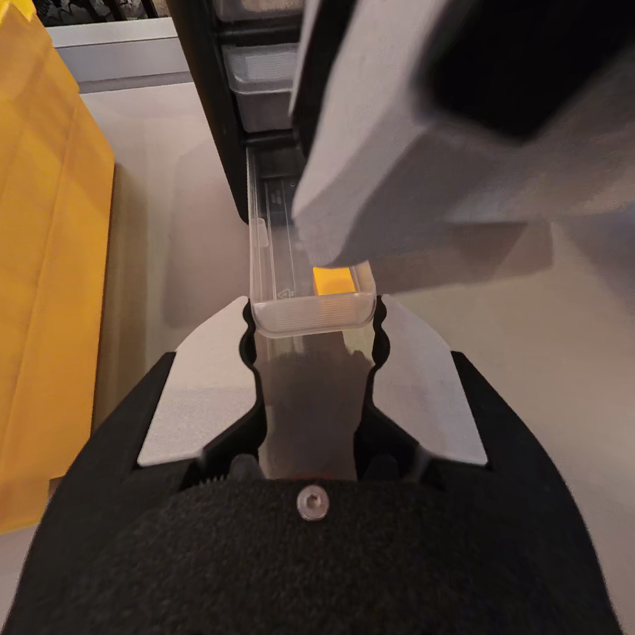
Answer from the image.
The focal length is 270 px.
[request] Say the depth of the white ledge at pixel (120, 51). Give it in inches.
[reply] Approx. 13.3 in
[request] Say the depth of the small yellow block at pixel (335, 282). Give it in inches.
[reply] Approx. 5.4 in
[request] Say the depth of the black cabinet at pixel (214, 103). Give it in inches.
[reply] Approx. 5.2 in
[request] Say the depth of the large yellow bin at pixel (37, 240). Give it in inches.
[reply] Approx. 5.4 in
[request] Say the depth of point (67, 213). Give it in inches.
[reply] Approx. 6.5 in
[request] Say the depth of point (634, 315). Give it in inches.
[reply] Approx. 7.2 in
